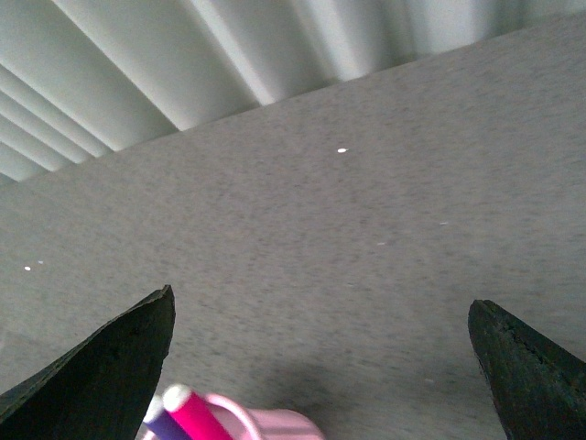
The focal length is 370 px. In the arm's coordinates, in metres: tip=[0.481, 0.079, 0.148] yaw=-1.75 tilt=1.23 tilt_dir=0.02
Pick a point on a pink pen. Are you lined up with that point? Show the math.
Pink pen: pixel (186, 407)
Spot straight below the gripper: (441, 418)
Error right in the image ≈ -0.107 m
Error up in the image ≈ -0.006 m, after correcting for the viewing angle (in raw pixels, the point is above the landing spot)
Image right, in the arm's axes = (cos(yaw), sin(yaw)) = (cos(-1.75), sin(-1.75)) = (-0.178, -0.984)
Image up, in the arm's axes = (-sin(yaw), cos(yaw)) = (0.984, -0.178)
Move = error right · image right + error up · image up = -0.107 · (-0.178, -0.984) + (-0.006) · (0.984, -0.178) = (0.013, 0.106) m
Goal = tip + move = (0.481, 0.079) + (0.013, 0.106) = (0.494, 0.185) m
Length of the move = √(0.013² + 0.106²) = 0.107 m
Lined up (within 0.02 m)? 0.107 ≥ 0.02, so no
